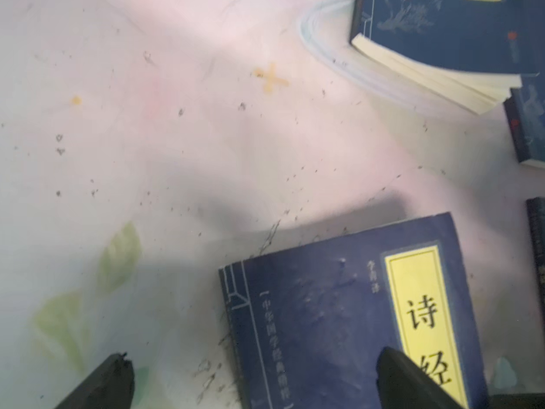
How far do I need to slide sideways to line up with the dark blue book near (x=340, y=297)? (in centimetres) Use signs: + is right.
Answer: +4.1
tcp to the dark blue book near (x=340, y=297) along the approach axis, how far
(in centimetres)
Answer: 4.1
